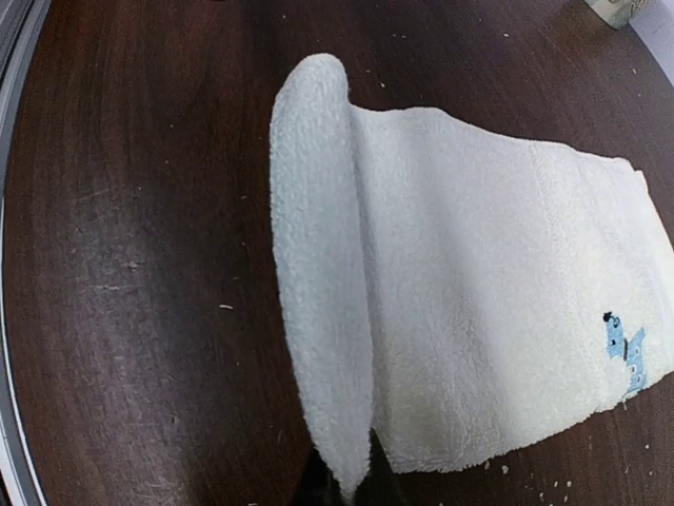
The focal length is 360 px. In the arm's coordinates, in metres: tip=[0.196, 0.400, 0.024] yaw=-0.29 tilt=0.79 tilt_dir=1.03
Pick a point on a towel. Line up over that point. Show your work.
Towel: pixel (476, 278)
Where the gripper would land: (338, 435)
Error right in the image ≈ 0.050 m
Error up in the image ≈ 0.052 m
Image right, in the arm's axes = (cos(yaw), sin(yaw)) = (cos(-0.29), sin(-0.29)) = (0.958, -0.286)
Image up, in the arm's axes = (-sin(yaw), cos(yaw)) = (0.286, 0.958)
Move = error right · image right + error up · image up = 0.050 · (0.958, -0.286) + 0.052 · (0.286, 0.958) = (0.063, 0.036) m
Target = tip + move = (0.196, 0.400) + (0.063, 0.036) = (0.259, 0.436) m
Length of the move = √(0.063² + 0.036²) = 0.073 m
Lined up to begin with (within 0.02 m)? 0.073 ≥ 0.02, so no
